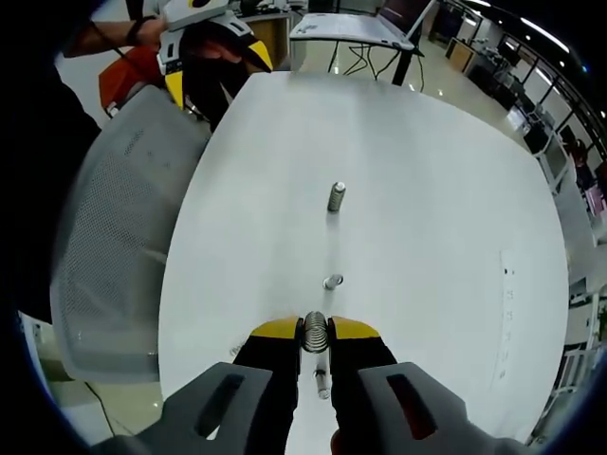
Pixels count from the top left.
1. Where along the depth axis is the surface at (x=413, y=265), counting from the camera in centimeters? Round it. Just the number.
24
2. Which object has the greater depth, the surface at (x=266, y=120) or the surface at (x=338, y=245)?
surface at (x=266, y=120)
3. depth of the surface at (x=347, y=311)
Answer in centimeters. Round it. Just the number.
22
